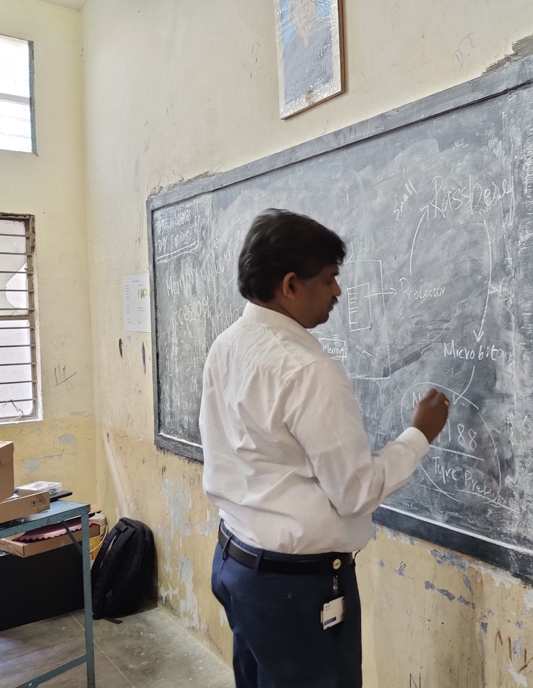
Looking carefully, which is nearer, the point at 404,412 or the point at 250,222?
the point at 404,412

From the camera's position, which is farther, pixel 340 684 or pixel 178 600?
pixel 178 600

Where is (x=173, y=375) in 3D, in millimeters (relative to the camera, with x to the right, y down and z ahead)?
(-452, 153, 2873)

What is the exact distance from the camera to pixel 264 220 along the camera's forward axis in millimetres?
1298

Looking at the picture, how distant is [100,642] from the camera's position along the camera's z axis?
2.77m

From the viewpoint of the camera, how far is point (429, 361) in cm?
158

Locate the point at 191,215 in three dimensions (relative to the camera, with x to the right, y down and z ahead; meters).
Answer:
(-0.34, -0.58, 2.66)

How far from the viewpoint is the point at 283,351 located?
1219 millimetres

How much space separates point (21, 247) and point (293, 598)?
3133 millimetres

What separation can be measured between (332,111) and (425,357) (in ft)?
2.79

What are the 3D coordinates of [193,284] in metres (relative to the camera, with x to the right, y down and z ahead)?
(-0.32, -0.27, 2.66)

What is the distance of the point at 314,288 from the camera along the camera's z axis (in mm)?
1292

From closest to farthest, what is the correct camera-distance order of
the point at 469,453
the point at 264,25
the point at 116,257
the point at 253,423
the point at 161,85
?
the point at 253,423 → the point at 469,453 → the point at 264,25 → the point at 161,85 → the point at 116,257

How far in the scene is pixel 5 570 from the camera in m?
2.87

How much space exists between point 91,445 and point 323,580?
2.87m

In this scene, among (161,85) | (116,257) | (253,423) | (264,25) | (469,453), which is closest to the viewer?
(253,423)

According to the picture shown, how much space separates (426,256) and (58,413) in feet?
9.42

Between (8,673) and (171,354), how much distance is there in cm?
155

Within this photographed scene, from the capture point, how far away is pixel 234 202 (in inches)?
92.9

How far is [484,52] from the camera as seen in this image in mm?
1419

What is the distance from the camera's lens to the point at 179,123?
276cm

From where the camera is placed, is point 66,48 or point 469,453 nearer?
point 469,453

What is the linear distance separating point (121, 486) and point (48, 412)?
2.33ft
